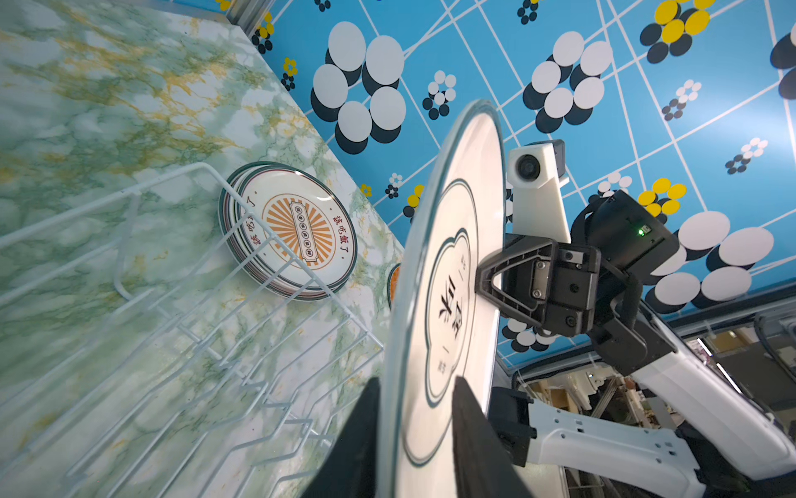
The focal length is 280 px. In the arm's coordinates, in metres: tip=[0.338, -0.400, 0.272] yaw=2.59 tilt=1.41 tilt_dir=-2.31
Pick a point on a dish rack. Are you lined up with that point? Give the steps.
Dish rack: pixel (186, 384)
Where the gripper would land if lowered straight down: (413, 392)
Gap right in the picture ≈ -0.009 m
Gap up in the picture ≈ 0.066 m
Picture right, in the arm's axes = (cos(yaw), sin(yaw)) = (cos(2.59), sin(2.59)) = (-0.852, 0.524)
Picture up, in the arm's axes = (-sin(yaw), cos(yaw)) = (-0.524, -0.852)
Move = gap right × picture right + gap up × picture up = -0.009 × (-0.852, 0.524) + 0.066 × (-0.524, -0.852) = (-0.027, -0.061) m
New position = tip + move = (0.338, -0.400) + (-0.027, -0.061) = (0.311, -0.461) m
Distance to move = √((-0.027)² + (-0.061)²) = 0.067 m
Lined up (within 0.02 m)? 0.067 ≥ 0.02, so no
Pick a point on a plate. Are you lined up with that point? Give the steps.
Plate: pixel (294, 203)
Where the gripper would land if lowered straight down: (413, 392)
Gap right in the picture ≈ -0.007 m
Gap up in the picture ≈ 0.292 m
Picture right, in the arm's axes = (cos(yaw), sin(yaw)) = (cos(2.59), sin(2.59)) = (-0.852, 0.524)
Picture up, in the arm's axes = (-sin(yaw), cos(yaw)) = (-0.524, -0.852)
Move = gap right × picture right + gap up × picture up = -0.007 × (-0.852, 0.524) + 0.292 × (-0.524, -0.852) = (-0.147, -0.252) m
New position = tip + move = (0.338, -0.400) + (-0.147, -0.252) = (0.191, -0.652) m
Distance to move = √((-0.147)² + (-0.252)²) = 0.292 m
Lined up (within 0.02 m)? 0.292 ≥ 0.02, so no
